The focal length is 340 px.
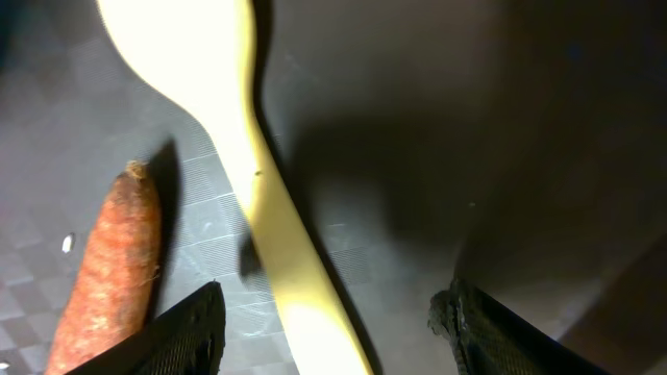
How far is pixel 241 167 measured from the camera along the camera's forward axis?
0.306ft

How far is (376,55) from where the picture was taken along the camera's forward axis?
0.08 meters

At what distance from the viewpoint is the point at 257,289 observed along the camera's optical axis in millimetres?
108

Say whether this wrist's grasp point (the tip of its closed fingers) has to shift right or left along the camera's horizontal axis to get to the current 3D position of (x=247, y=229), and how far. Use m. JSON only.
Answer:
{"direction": "left", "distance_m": 0.025}

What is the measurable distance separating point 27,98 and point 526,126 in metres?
0.14

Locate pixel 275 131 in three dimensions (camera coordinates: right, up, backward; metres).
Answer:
(-0.015, 0.015, -0.092)

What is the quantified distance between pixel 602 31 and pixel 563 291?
0.228ft

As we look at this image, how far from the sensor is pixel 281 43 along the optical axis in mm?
85

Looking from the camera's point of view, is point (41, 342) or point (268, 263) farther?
point (41, 342)

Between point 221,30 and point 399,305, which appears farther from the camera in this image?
point 399,305

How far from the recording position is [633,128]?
8.3cm

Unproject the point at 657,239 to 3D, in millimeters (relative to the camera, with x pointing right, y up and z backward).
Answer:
(88, -14, -90)

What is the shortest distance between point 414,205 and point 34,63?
0.11 meters

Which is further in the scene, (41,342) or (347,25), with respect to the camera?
(41,342)

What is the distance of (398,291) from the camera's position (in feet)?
0.34

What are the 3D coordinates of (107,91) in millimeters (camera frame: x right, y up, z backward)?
(-62, 26, -93)

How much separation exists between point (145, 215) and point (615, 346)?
141mm

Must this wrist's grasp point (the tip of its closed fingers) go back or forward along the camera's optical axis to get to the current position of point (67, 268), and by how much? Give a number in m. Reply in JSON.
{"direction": "forward", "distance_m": 0.018}

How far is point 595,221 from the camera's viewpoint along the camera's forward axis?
0.09 metres

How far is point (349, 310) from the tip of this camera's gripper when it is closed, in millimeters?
15

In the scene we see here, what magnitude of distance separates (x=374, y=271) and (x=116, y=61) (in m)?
0.09

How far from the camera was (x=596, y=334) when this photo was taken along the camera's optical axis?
0.10 m

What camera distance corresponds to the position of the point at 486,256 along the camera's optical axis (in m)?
0.10

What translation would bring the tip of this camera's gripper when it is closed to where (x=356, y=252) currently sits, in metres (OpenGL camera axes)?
(0.008, 0.015, -0.006)
